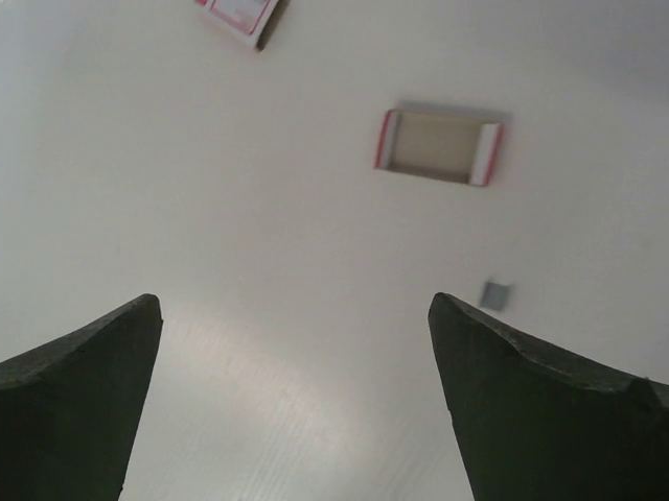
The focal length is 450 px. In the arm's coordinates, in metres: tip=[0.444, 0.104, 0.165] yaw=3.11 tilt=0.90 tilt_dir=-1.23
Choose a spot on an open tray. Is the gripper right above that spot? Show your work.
Open tray: at (439, 146)
Going straight down, the gripper lands at: (395, 261)
Gap right in the image: about 0.027 m
Gap up in the image: about 0.072 m
Image right, in the arm's axes = (cos(yaw), sin(yaw)) = (cos(3.11), sin(3.11)) = (-1.000, 0.032)
Image up, in the arm's axes = (-sin(yaw), cos(yaw)) = (-0.032, -1.000)
Move = gap right * image right + gap up * image up = 0.027 * (-1.000, 0.032) + 0.072 * (-0.032, -1.000) = (-0.029, -0.071) m
Target = tip + move = (0.444, 0.104) + (-0.029, -0.071) = (0.415, 0.033) m
Distance to move = sqrt((-0.029)^2 + (-0.071)^2) = 0.077 m
Lined up (within 0.02 m)? 0.077 >= 0.02, so no
